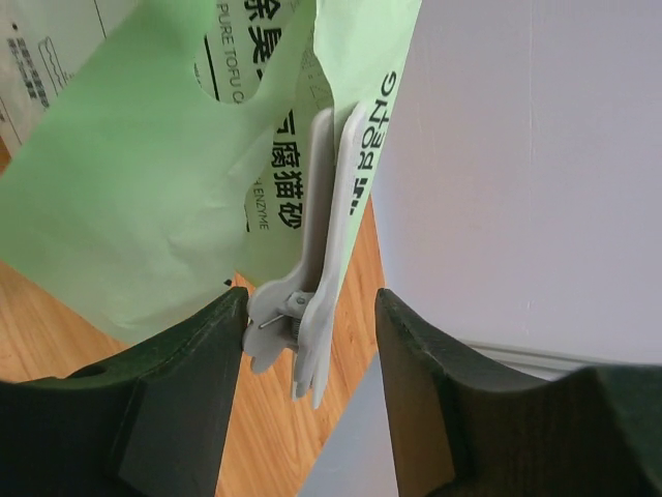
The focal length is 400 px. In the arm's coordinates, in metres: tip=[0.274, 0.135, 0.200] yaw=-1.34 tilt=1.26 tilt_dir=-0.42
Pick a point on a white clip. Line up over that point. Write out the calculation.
White clip: at (293, 308)
Going straight down, the gripper lands at: (39, 277)
Offset right in the picture ≈ -0.015 m (measured parallel to the ground, though from here the point appears right of the landing spot)
Offset up in the picture ≈ -0.001 m
Picture right, in the arm's axes = (cos(yaw), sin(yaw)) = (cos(-1.34), sin(-1.34)) = (0.229, -0.973)
Picture up, in the arm's axes = (-sin(yaw), cos(yaw)) = (0.973, 0.229)
Move = offset right × picture right + offset up × picture up = -0.015 × (0.229, -0.973) + (-0.001) × (0.973, 0.229) = (-0.004, 0.014) m
New position = tip + move = (0.274, 0.135) + (-0.004, 0.014) = (0.270, 0.149) m
Length of the move = √((-0.004)² + 0.014²) = 0.015 m
Lined up before the move (within 0.02 m)? 0.015 < 0.02, so yes
